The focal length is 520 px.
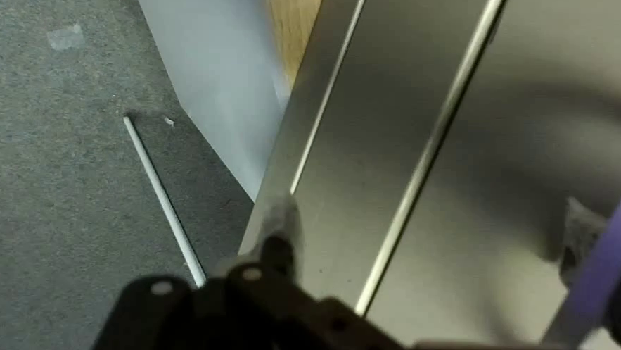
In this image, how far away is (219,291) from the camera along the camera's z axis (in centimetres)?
11.5

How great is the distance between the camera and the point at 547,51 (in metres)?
0.17

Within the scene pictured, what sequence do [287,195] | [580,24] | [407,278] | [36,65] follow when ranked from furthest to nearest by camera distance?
[36,65], [287,195], [407,278], [580,24]

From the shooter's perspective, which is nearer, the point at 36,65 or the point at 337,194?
the point at 337,194

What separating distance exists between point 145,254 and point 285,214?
127.0cm

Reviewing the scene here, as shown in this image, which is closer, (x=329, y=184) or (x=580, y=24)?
(x=580, y=24)

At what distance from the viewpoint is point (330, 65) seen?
28.1 centimetres

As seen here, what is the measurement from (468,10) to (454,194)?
0.236 ft

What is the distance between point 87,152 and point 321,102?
987 millimetres

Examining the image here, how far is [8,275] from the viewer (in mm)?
1193

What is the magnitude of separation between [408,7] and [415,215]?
0.09 metres

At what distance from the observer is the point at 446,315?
202 millimetres

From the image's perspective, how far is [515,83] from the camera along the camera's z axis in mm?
184

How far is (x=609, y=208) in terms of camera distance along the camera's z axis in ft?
0.50

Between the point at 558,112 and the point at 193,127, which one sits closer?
the point at 558,112

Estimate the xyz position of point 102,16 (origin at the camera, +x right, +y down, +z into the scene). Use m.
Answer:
(-0.408, -0.311, 1.029)

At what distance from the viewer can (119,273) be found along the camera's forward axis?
4.348 ft

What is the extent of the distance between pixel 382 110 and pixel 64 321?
131.7 cm

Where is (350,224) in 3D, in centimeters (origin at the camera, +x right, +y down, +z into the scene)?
(2.0, 2.4, 25.5)

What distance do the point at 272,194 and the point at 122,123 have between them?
918 millimetres

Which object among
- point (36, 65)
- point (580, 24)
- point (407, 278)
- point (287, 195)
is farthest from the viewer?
point (36, 65)

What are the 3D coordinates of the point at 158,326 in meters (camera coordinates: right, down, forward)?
(-0.028, 0.028, 0.097)

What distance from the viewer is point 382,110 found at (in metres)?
0.24
